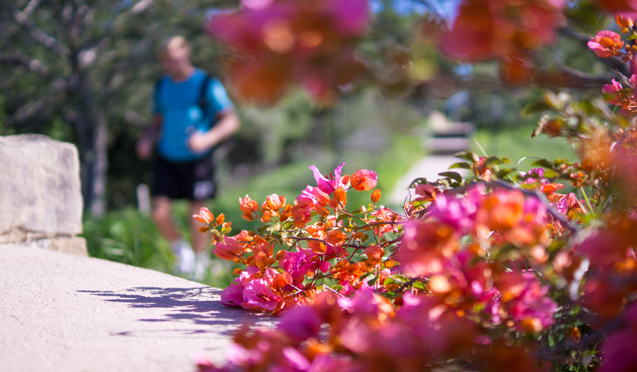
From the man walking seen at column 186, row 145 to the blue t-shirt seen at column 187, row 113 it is 0.22 metres.
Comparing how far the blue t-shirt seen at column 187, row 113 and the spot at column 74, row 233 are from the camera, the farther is the blue t-shirt seen at column 187, row 113.
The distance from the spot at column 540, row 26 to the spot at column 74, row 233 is 2.93 metres.
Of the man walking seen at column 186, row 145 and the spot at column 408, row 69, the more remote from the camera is the man walking seen at column 186, row 145.
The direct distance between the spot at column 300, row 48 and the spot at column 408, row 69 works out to 0.35 metres.
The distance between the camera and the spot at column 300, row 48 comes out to 1.88 metres.
